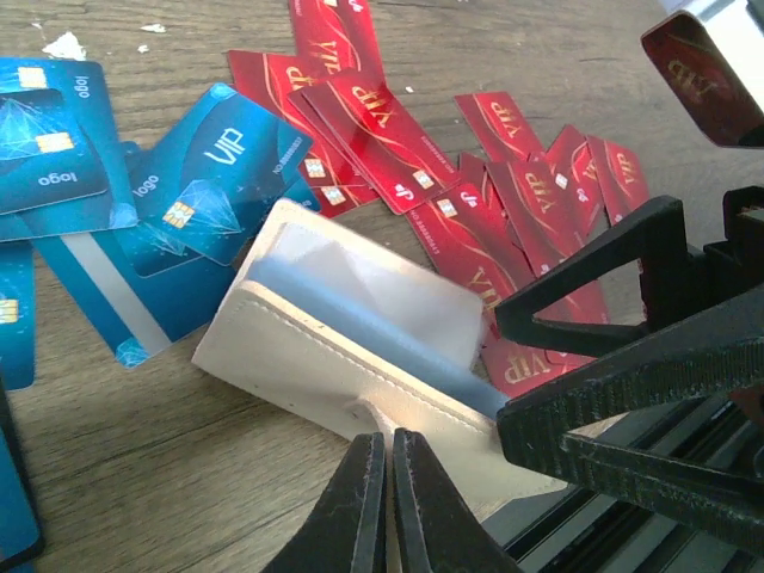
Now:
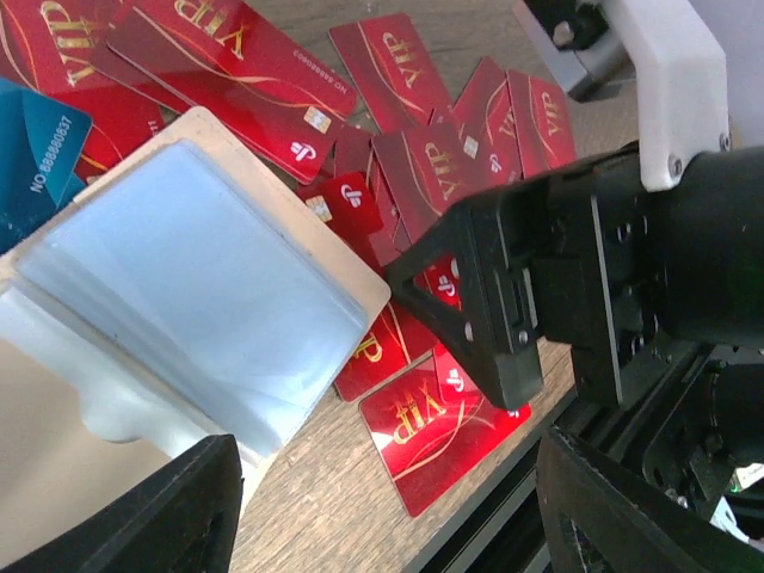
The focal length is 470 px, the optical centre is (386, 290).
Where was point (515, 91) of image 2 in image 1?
[594, 149]
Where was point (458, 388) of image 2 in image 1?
[562, 354]
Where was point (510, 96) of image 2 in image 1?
[590, 152]
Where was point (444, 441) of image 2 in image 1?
hidden
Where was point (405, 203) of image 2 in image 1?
[512, 210]
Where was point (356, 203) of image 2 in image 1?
[473, 204]
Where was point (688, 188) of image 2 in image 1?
moved
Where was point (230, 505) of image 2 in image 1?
on the gripper
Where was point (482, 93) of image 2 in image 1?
[567, 148]
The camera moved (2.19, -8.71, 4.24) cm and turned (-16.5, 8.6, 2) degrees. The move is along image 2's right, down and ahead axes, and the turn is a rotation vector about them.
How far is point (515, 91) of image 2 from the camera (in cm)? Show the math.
In image 1: (594, 149)
Lens distortion: small
Corrected for the turn = (594, 149) rotated by (16.5, -8.6, -2) degrees = (529, -11)
Disparity in y = -11 - 91 = -102 px
Pixels from centre = -11 - 290 = -301 px
Depth = (focal length * move down - pixels from centre * move ahead) / disparity = (470 * (-8.71) - (-301) * 4.24) / (-102) = (-4093.7 - (-1276.24)) / (-102) = -2817.46 / (-102) = 27.6 cm
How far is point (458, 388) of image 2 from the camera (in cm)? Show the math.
In image 1: (562, 354)
Lens distortion: small
Corrected for the turn = (562, 354) rotated by (16.5, -8.6, -2) degrees = (485, 213)
Disparity in y = 213 - 388 = -175 px
Pixels from centre = 213 - 290 = -77 px
Depth = (focal length * move down - pixels from centre * move ahead) / disparity = (470 * (-8.71) - (-77) * 4.24) / (-175) = (-4093.7 - (-326.48)) / (-175) = -3767.22 / (-175) = 21.5 cm
